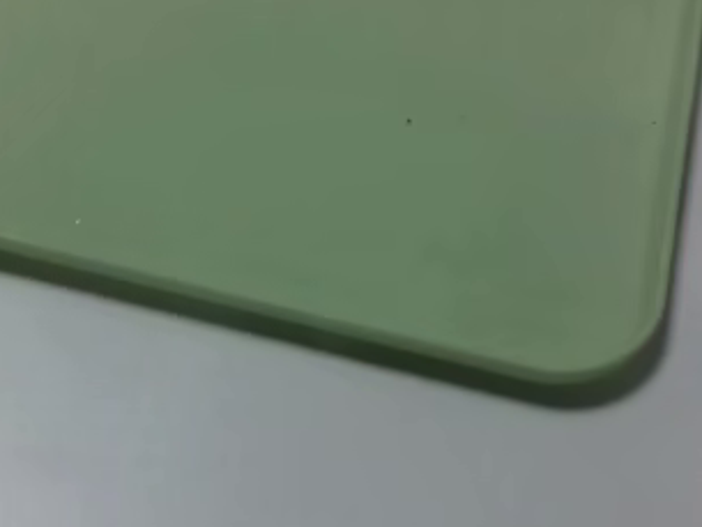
- Identify the one closer to the camera: the spot at (535, 159) or the spot at (113, 440). Tell me briefly.
- Closer: the spot at (113, 440)
- Identify the one closer to the camera: the spot at (42, 155) or the spot at (189, 523). Tell me briefly.
- Closer: the spot at (189, 523)
- How far back from the lens is the spot at (327, 245), in centimeters? Tell me briefly.
- The depth is 42.6 centimeters.
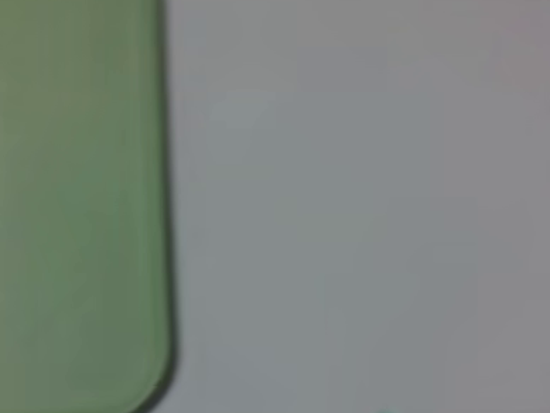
- How far back from the lens is the spot at (316, 91), in centimeters? Tell me briefly.
- The depth is 42.6 centimeters.
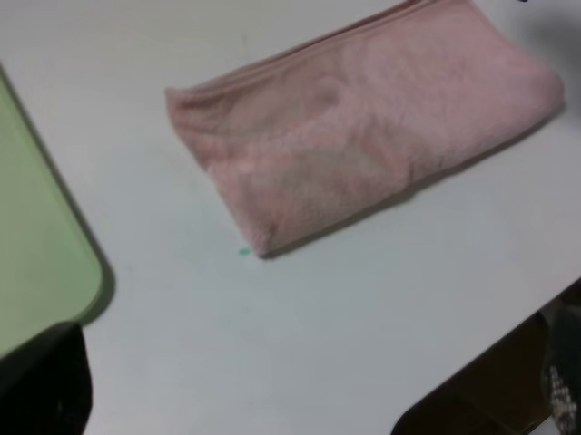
- How far back from the lens is the spot at (232, 363), in centimeters? Tell me briefly.
- The depth is 38.4 centimeters.
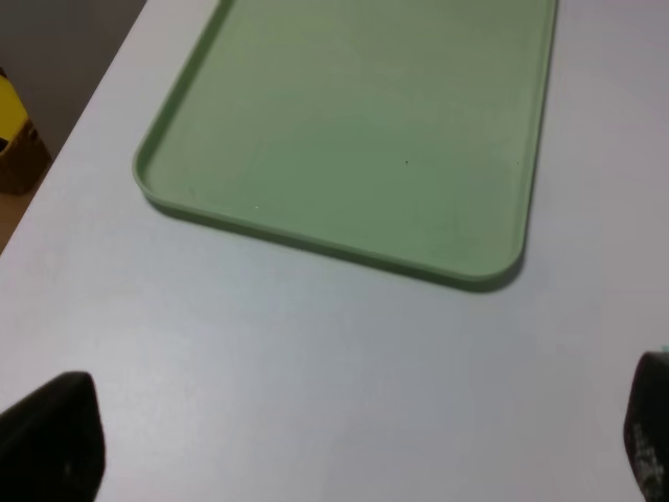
- How far back from the lens is the spot at (557, 48), in centimeters? Tell me briefly.
- The depth is 51.7 centimeters.
